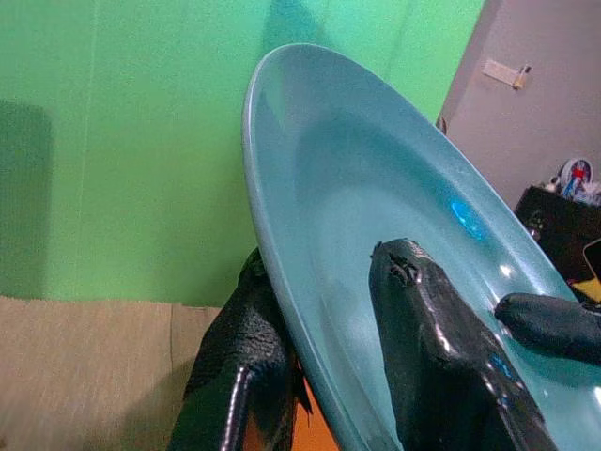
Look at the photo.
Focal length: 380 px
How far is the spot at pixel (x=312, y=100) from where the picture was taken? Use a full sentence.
The distance from the camera to the spot at pixel (x=312, y=100) is 5.6 inches.

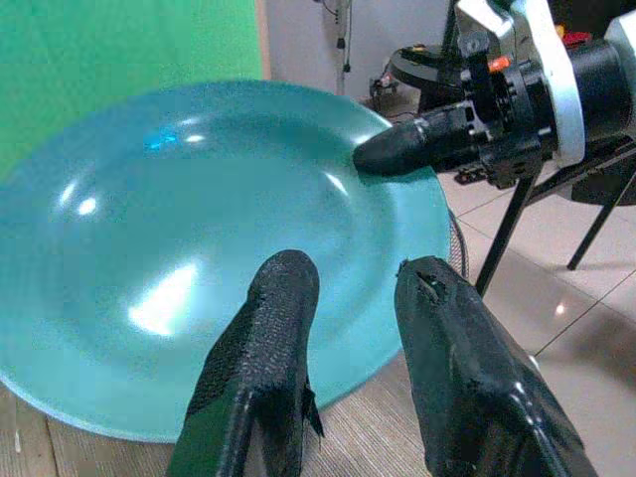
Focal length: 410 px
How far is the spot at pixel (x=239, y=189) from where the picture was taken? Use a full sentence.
The distance from the camera to the spot at pixel (x=239, y=189) is 9.6 inches.

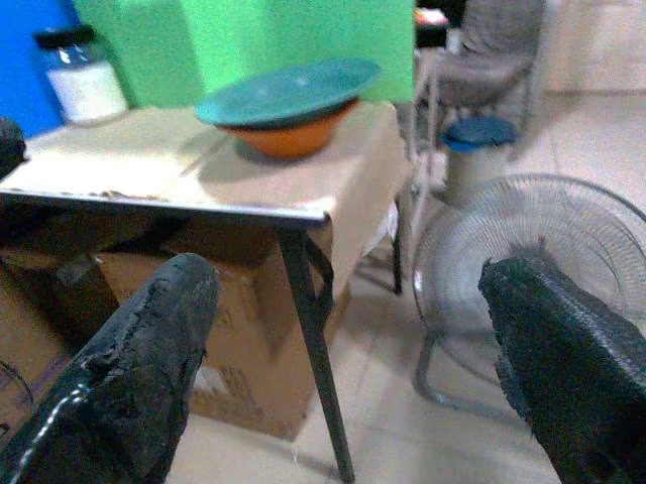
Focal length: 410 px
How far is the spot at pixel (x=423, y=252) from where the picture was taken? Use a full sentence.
The distance from the camera to the spot at pixel (x=423, y=252) is 32.3 inches.

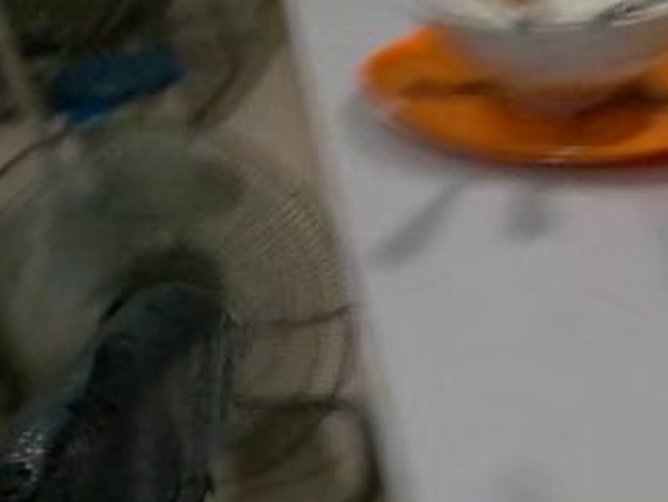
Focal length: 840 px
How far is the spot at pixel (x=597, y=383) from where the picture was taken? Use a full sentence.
The distance from the camera to the spot at pixel (x=597, y=383) is 10.5 inches.

